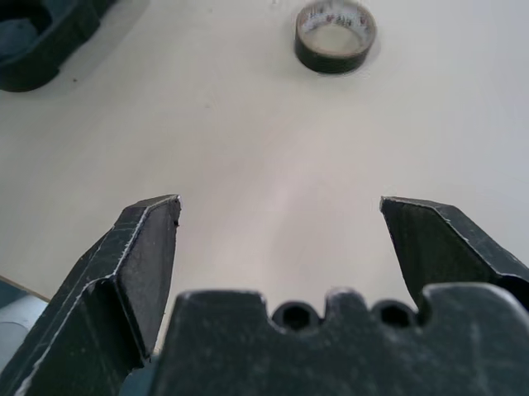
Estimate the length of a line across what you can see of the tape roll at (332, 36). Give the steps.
Physical size: about 5.5 cm
Opposite edges: (295, 36), (374, 36)
Size in pixels = 374 - 295 = 79 px
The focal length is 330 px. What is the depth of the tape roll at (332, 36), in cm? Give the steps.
Depth = focal length * physical size / size in pixels = 330 * 5.5 / 79 = 23.0 cm
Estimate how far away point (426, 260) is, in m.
0.080
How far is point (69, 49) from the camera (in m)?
0.226
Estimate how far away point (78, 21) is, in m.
0.220
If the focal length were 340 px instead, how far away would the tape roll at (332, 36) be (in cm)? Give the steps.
Depth = focal length * physical size / size in pixels = 340 * 5.5 / 79 = 23.7 cm
